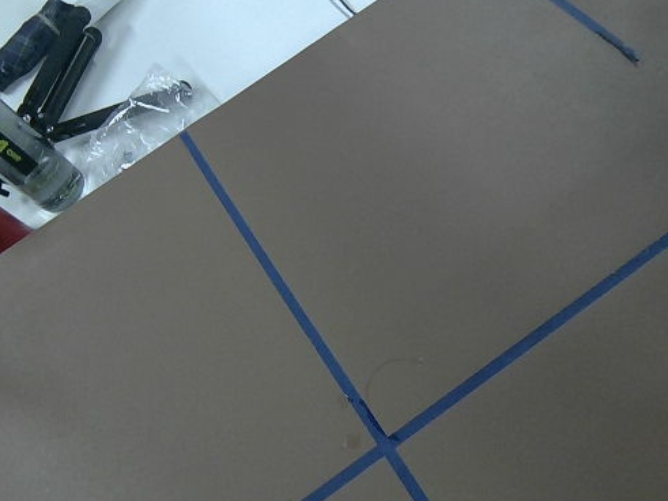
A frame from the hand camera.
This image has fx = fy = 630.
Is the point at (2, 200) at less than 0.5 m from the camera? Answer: no
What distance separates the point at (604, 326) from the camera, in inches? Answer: 20.1 in
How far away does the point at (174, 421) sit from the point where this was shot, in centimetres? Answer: 55.9 cm
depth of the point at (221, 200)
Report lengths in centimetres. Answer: 64.3 cm
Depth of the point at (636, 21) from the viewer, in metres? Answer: 0.620 m
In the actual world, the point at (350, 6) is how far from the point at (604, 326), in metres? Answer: 0.559 m
